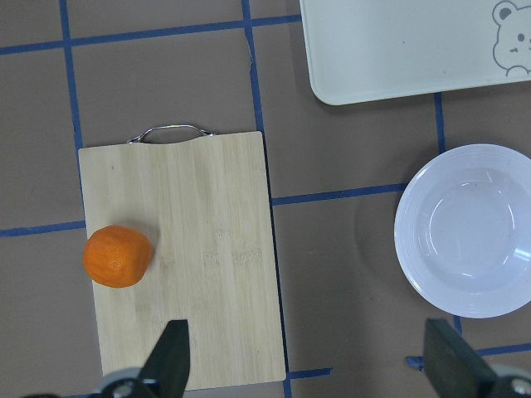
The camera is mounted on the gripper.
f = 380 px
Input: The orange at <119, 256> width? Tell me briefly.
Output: Around 0.075 m across.
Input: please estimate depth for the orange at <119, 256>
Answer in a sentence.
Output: That's 0.439 m.
